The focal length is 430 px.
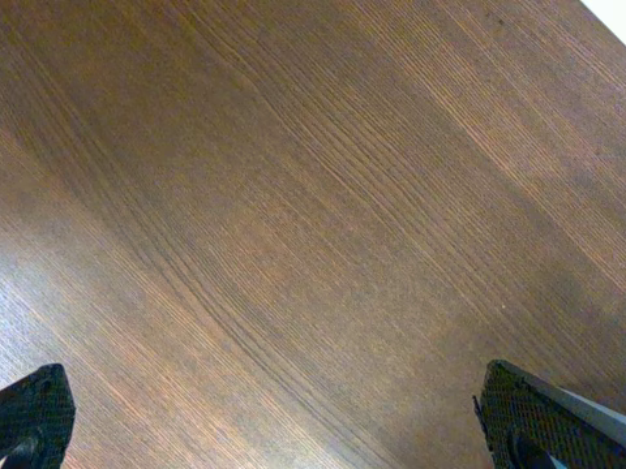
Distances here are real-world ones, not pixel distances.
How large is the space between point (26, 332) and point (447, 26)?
453mm

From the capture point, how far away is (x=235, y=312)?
0.364m

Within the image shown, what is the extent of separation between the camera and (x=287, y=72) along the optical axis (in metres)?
0.363

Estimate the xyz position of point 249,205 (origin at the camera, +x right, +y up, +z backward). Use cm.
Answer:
(-5.5, 2.5, -36.3)

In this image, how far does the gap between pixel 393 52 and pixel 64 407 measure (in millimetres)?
362

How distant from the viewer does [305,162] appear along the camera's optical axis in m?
0.365

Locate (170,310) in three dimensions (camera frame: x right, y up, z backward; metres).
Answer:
(-0.124, -0.066, -0.360)

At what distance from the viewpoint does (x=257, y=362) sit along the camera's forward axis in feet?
1.200

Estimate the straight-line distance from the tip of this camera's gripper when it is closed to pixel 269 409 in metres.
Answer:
0.299

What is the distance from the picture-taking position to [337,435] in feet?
1.219

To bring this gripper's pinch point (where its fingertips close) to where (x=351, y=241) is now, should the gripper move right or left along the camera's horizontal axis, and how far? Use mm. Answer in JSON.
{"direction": "right", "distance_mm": 40}

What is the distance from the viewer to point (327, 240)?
1.206 feet

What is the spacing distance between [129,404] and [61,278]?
126 mm

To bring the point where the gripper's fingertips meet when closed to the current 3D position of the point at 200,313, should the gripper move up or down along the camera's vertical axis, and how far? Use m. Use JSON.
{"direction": "down", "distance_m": 0.035}

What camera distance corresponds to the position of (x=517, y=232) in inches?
14.89

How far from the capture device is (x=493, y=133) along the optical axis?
0.375 metres

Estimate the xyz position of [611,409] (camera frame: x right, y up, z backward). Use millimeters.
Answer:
(259, -153, -386)

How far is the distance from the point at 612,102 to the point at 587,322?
0.629 ft

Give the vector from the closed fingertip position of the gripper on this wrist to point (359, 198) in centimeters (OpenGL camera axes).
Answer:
(4.7, 6.5, -27.4)

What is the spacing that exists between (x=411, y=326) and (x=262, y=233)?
152 mm

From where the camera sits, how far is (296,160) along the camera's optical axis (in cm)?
36.5

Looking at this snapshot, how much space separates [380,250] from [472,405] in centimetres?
15.9
